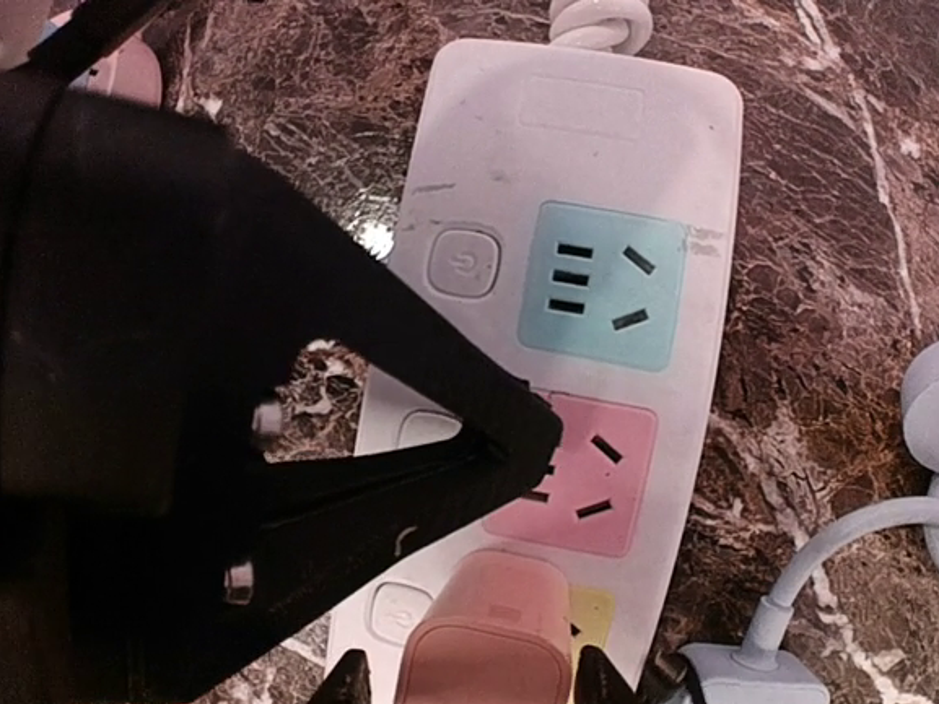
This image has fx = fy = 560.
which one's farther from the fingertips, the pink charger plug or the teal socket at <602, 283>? teal socket
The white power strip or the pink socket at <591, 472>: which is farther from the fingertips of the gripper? white power strip
